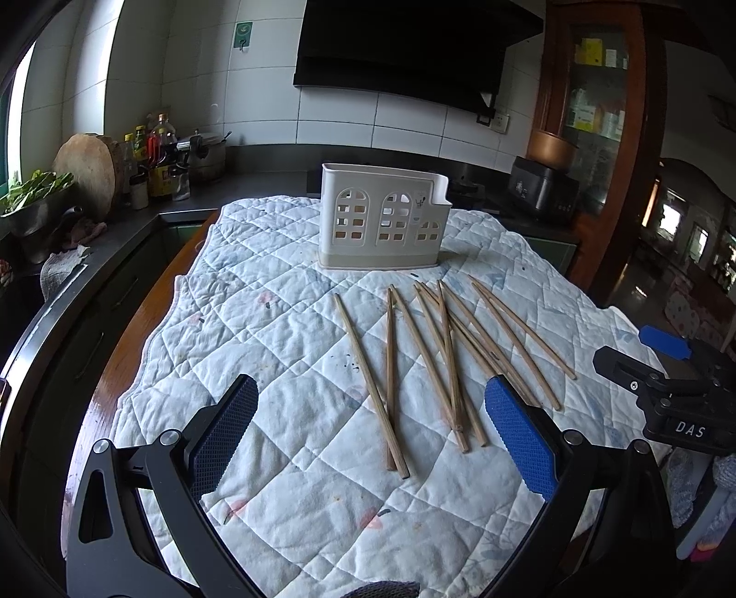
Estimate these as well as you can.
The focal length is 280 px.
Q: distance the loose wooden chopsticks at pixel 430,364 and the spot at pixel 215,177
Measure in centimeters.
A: 104.5 cm
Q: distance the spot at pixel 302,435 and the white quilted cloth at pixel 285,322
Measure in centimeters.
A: 13.8 cm
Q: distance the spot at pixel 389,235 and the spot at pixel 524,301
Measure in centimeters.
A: 23.8 cm
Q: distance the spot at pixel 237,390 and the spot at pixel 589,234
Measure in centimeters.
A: 133.4 cm
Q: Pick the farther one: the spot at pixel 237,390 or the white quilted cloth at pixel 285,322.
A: the white quilted cloth at pixel 285,322
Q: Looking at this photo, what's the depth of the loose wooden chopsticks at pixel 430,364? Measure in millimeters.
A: 274 mm
